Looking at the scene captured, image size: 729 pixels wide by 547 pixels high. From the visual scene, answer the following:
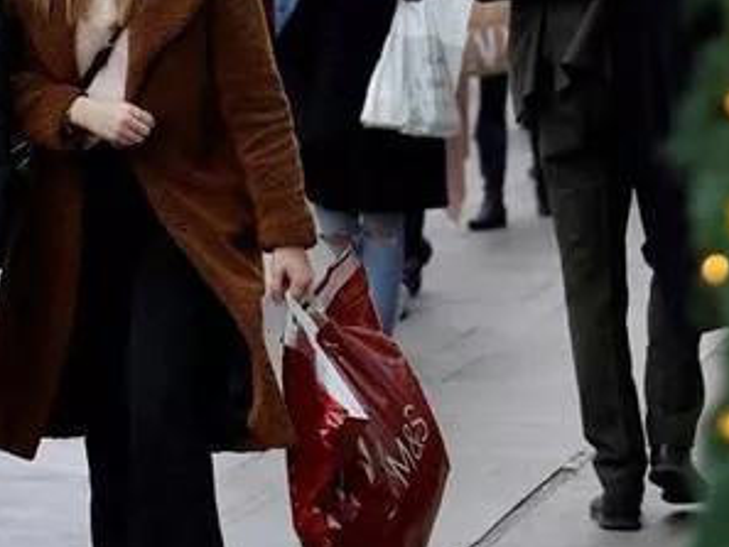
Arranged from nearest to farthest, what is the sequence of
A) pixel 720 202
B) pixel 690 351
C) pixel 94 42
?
pixel 720 202 → pixel 94 42 → pixel 690 351

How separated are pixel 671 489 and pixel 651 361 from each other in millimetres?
353

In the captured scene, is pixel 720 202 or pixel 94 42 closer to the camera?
pixel 720 202

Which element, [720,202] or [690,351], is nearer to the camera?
[720,202]

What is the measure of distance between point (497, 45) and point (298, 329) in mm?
10710

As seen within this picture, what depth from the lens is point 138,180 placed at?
1044 cm

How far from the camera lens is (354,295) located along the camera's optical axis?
11029 mm

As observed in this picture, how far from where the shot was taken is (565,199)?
43.5 ft

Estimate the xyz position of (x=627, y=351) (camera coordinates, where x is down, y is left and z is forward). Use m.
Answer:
(0.19, -0.62, 13.46)

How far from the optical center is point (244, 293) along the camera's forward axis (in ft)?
34.1

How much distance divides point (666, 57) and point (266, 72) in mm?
2333

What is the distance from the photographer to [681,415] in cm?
1339

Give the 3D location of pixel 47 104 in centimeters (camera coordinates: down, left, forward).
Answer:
(-31, 58, 1042)

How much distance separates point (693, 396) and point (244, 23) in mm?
2969

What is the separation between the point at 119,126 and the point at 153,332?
42cm

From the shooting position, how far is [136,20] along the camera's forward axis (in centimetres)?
1047

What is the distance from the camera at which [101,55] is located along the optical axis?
34.4ft

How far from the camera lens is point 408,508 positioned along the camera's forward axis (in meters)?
10.9

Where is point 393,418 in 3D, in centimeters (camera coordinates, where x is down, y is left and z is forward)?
(28, -6, 1085)

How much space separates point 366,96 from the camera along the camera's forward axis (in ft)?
56.5

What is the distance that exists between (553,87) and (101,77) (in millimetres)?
2835

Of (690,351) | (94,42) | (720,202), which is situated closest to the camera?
(720,202)
